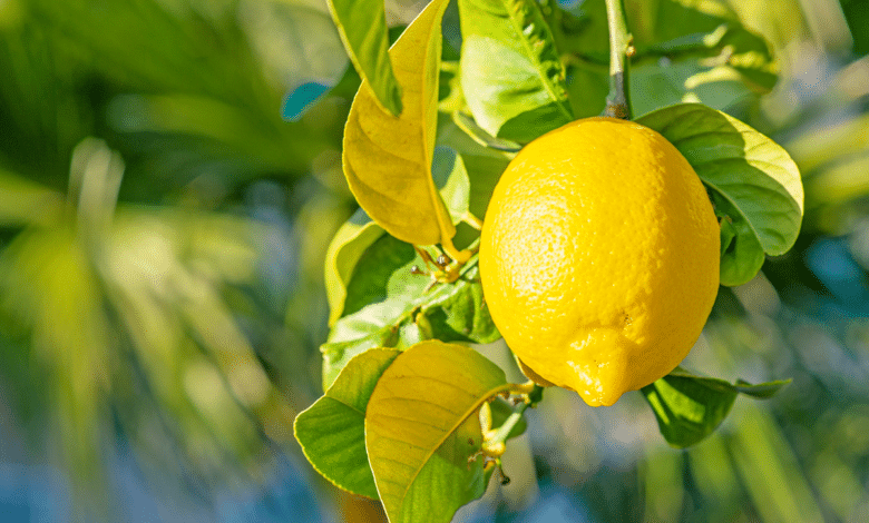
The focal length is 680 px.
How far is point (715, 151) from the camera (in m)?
0.212
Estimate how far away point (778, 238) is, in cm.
20.2
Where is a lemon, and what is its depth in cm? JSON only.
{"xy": [599, 258], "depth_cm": 18.2}
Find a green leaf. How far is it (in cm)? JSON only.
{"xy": [738, 181], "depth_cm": 21.1}
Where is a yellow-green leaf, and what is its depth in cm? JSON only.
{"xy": [343, 424], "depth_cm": 20.8}
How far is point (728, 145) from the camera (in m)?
0.209
